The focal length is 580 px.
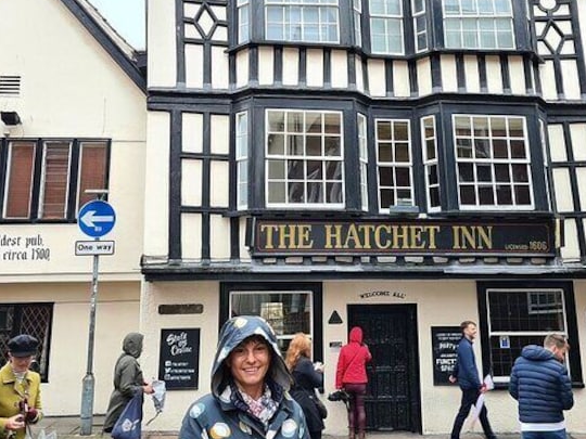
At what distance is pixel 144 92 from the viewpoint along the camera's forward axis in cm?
1220

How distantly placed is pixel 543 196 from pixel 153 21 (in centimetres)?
824

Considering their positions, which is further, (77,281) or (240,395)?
(77,281)

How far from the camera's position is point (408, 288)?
10885 mm

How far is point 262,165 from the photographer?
10.8 meters

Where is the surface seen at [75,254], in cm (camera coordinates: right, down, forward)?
(-405, 64, 1103)

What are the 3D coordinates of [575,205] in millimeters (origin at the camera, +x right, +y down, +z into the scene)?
(5576, -280, 11294)

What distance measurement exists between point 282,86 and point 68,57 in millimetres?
4719

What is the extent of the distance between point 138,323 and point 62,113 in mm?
4618

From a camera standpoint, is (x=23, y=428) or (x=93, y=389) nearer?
(x=23, y=428)

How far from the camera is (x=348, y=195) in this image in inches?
425

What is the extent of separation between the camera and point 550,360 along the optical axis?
5877 mm

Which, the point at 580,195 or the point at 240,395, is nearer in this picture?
the point at 240,395

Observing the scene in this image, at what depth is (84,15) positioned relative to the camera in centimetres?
1216

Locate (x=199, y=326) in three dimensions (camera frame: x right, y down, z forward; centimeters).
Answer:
(-167, 191, 1055)

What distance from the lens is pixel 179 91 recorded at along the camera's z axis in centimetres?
1107

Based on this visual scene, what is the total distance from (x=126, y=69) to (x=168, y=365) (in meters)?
6.12

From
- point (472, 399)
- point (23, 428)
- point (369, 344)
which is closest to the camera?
point (23, 428)

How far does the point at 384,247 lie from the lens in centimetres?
1072

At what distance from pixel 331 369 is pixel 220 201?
370 cm

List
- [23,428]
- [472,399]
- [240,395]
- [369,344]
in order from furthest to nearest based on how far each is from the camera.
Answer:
[369,344] → [472,399] → [23,428] → [240,395]

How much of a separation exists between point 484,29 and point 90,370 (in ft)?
32.7

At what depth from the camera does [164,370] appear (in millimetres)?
10301
